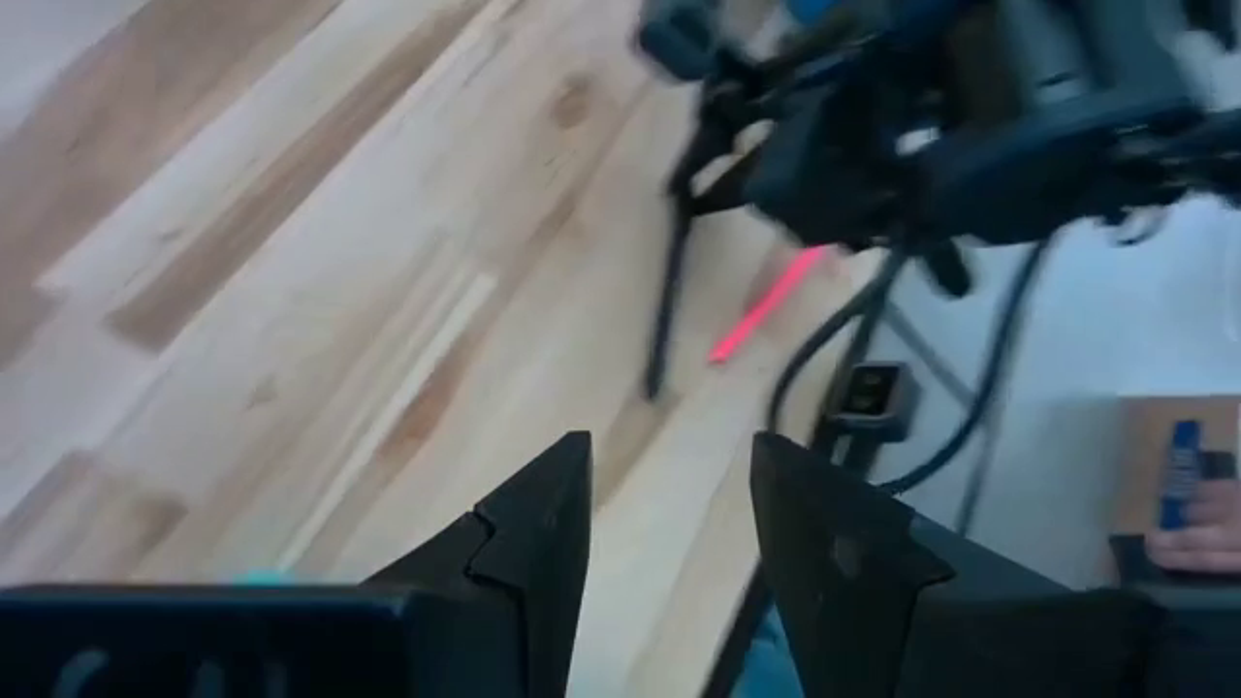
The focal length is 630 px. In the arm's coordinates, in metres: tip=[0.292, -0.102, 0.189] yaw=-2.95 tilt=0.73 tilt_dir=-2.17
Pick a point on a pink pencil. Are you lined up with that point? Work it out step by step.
Pink pencil: at (795, 274)
Where the gripper would land if lowered vertically: (402, 452)
Offset right in the picture ≈ 0.252 m
Offset up in the picture ≈ 0.116 m
Picture right, in the arm's axes = (cos(yaw), sin(yaw)) = (cos(-2.95), sin(-2.95)) = (-0.982, -0.190)
Picture up, in the arm's axes = (-sin(yaw), cos(yaw)) = (0.190, -0.982)
Move = offset right * picture right + offset up * picture up = 0.252 * (-0.982, -0.190) + 0.116 * (0.190, -0.982) = (-0.225, -0.162) m
Target = tip + move = (0.292, -0.102) + (-0.225, -0.162) = (0.067, -0.264) m
Distance to move = sqrt((-0.225)^2 + (-0.162)^2) = 0.277 m
Lined up (within 0.02 m)? 0.277 >= 0.02, so no
